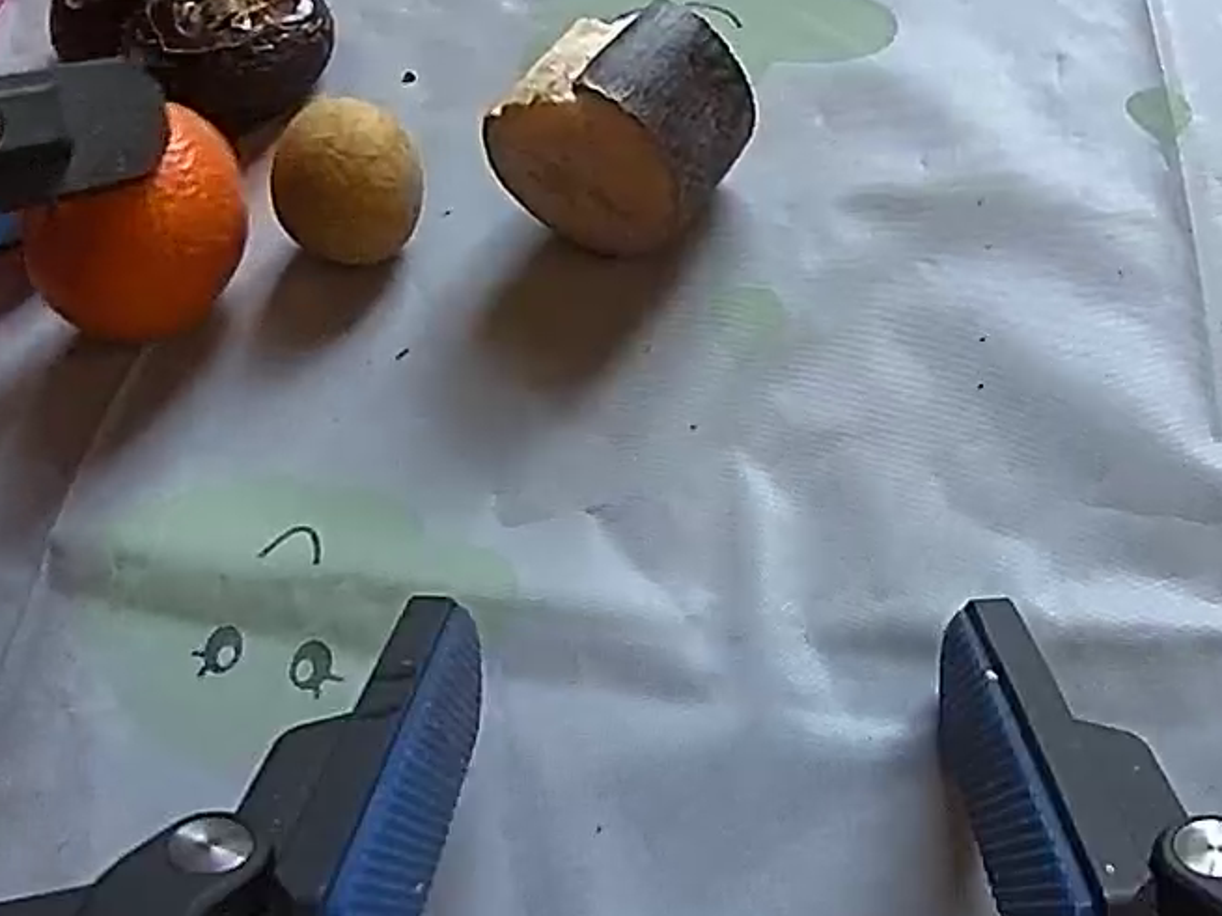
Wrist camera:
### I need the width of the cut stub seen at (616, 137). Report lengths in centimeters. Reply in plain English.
Edge to edge, the cut stub seen at (616, 137) spans 3.8 centimeters.

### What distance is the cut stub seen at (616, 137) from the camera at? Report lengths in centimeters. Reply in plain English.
From the viewpoint of this photo, the cut stub seen at (616, 137) is 15.5 centimeters away.

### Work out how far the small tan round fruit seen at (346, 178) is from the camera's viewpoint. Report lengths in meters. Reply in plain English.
The small tan round fruit seen at (346, 178) is at a depth of 0.174 meters.

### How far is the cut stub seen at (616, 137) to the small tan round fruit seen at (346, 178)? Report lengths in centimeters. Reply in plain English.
The actual distance between the cut stub seen at (616, 137) and the small tan round fruit seen at (346, 178) is close to 4.9 centimeters.

